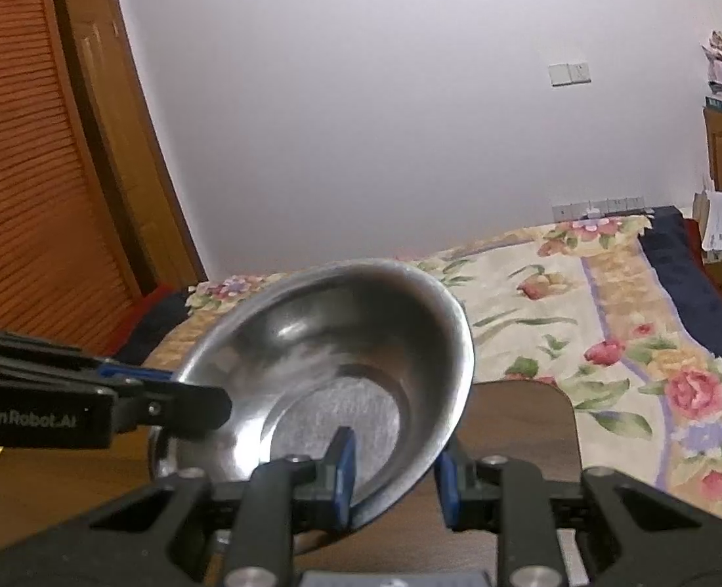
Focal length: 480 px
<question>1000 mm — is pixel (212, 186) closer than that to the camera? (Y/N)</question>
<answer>N</answer>
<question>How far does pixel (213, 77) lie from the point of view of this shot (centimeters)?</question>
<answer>210.2 cm</answer>
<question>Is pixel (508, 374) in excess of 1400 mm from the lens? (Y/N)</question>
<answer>N</answer>
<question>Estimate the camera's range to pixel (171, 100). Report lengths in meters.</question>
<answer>2.209 m</answer>
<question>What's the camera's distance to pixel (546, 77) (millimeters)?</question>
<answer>1744 mm</answer>
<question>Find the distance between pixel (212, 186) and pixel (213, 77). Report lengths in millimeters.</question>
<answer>558 mm</answer>
